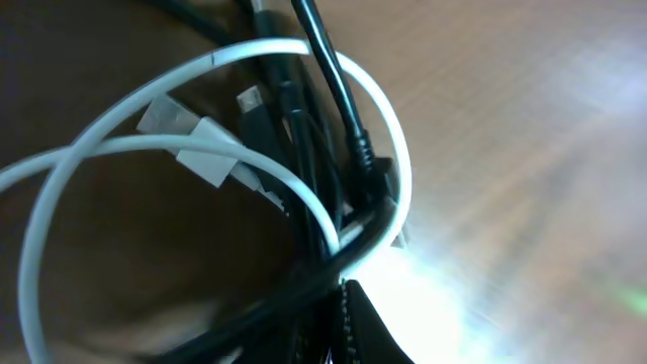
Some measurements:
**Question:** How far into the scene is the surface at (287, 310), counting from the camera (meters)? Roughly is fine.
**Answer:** 0.07

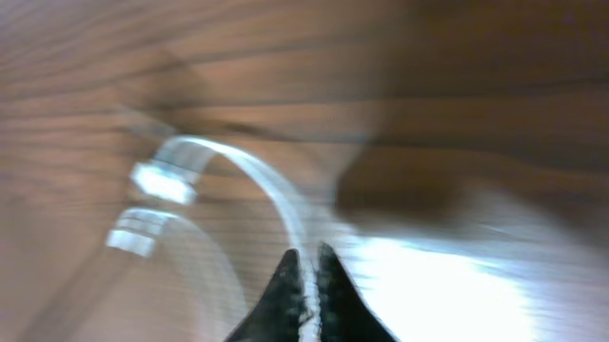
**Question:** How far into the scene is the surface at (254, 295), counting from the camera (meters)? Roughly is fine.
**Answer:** 0.14

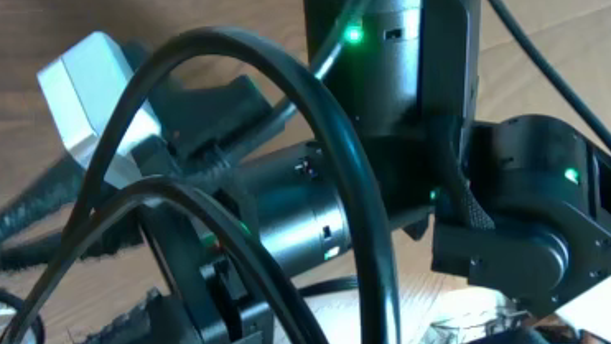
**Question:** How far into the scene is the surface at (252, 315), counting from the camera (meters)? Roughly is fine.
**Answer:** 0.19

